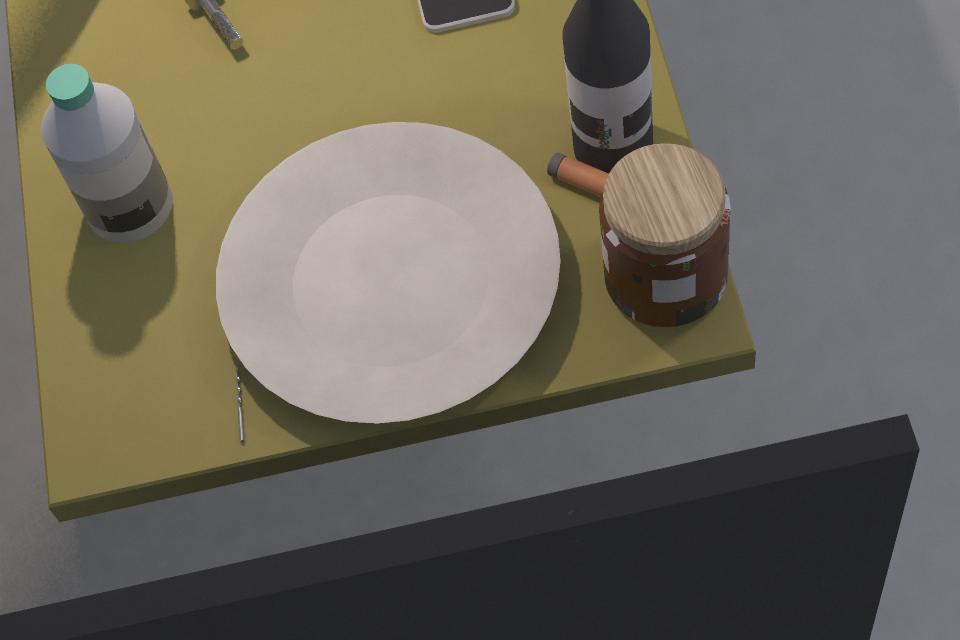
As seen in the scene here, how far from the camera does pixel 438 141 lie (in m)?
1.376

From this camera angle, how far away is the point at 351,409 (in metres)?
1.276

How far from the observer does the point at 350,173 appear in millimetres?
1380

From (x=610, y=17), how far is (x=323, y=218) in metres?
0.282

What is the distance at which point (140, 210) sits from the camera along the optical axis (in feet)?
4.450

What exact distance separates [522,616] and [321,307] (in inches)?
15.94

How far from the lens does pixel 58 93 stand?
1.257 m

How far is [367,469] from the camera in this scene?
1.964 meters

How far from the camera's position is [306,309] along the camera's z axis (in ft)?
4.383

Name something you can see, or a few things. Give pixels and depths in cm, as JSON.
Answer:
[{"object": "jar", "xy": [665, 235], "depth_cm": 120.9}]

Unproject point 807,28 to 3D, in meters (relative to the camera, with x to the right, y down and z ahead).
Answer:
(0.389, -0.346, 2.181)

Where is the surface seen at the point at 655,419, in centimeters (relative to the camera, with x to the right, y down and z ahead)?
(18.7, 10.6, 195.8)

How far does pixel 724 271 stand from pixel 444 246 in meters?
0.209

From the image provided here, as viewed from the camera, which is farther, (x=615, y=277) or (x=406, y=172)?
(x=406, y=172)

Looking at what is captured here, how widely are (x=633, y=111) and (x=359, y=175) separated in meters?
0.218

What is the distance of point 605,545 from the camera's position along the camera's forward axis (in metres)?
0.929

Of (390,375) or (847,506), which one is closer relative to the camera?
(847,506)

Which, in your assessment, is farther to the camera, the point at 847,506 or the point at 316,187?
the point at 316,187
